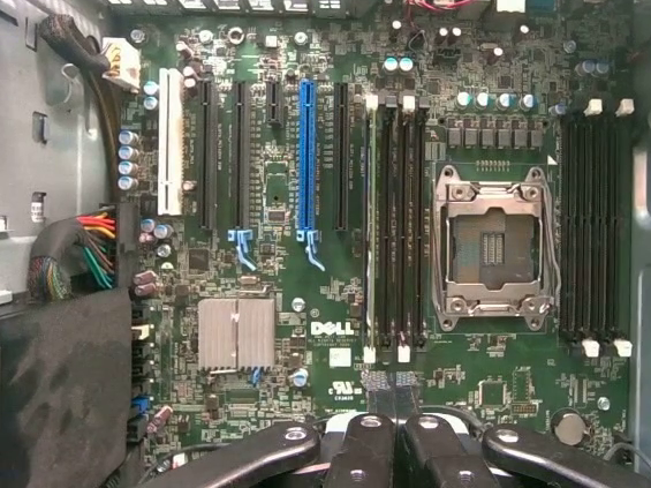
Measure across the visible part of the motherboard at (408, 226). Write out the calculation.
True size ≈ 30.6 cm
Opposite edges: (142, 228), (628, 225)
Size in pixels = sqrt((628 - 142)^2 + (228 - 225)^2) = 486 px
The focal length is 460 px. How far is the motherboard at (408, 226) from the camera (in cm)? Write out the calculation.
Distance = focal length * true size / size in pixels = 460 * 30.6 / 486 = 29.0 cm
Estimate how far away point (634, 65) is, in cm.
29.2
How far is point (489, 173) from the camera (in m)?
0.289
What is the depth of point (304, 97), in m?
0.275
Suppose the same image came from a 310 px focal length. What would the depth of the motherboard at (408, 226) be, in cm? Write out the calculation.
Distance = focal length * true size / size in pixels = 310 * 30.6 / 486 = 19.5 cm
